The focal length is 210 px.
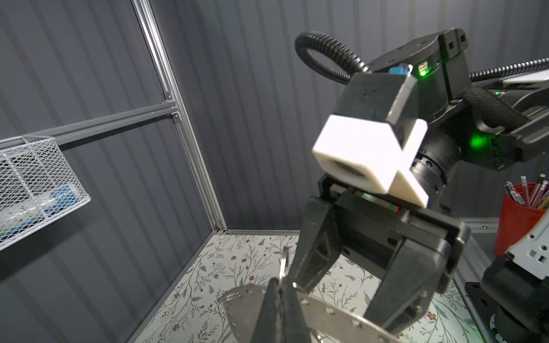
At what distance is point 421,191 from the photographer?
0.13 m

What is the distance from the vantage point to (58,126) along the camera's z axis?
42.7cm

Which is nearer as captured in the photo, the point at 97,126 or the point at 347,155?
the point at 347,155

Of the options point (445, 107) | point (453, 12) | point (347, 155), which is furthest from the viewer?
point (453, 12)

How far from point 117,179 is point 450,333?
30.15 inches

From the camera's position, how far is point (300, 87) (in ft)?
1.90

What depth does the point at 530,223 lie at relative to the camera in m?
0.40

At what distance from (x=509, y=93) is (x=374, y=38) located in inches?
15.49

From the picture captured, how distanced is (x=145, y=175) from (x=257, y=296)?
0.61m

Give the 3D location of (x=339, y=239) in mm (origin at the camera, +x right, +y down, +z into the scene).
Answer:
(57, 55, 184)

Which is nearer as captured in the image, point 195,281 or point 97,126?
point 97,126

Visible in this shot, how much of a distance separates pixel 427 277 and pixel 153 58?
770mm

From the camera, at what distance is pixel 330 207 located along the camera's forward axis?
6.26 inches

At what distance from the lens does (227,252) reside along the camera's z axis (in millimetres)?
709

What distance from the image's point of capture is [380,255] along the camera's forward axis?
0.537 feet

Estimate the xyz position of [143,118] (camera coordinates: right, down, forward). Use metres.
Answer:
(-0.354, -0.136, 0.580)

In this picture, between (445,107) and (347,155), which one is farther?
(445,107)

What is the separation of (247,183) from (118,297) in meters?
0.44

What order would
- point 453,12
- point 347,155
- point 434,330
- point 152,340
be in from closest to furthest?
point 347,155
point 434,330
point 453,12
point 152,340

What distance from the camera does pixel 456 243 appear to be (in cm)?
11.8

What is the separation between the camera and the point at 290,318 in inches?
2.77

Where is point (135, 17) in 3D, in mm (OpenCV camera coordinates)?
(-382, -397, 587)

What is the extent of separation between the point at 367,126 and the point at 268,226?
2.495 ft
